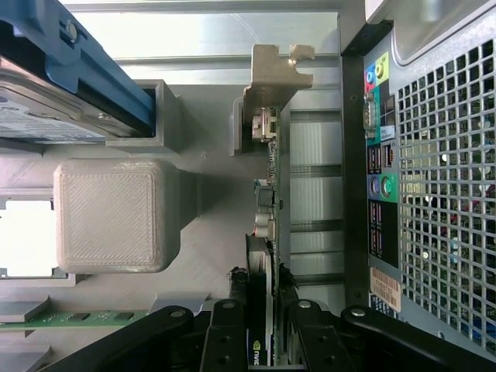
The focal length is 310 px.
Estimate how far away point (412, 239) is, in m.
0.156
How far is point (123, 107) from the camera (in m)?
0.135
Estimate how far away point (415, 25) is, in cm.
15.9
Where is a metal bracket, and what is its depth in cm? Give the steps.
Pixel: (276, 79)
Endpoints: (251, 84), (312, 84)
Span in the image = 312 - 251 = 61 px
True span ≈ 1.8 cm
Distance = focal length · true span / span in the image = 310 · 1.8 / 61 = 9.1 cm
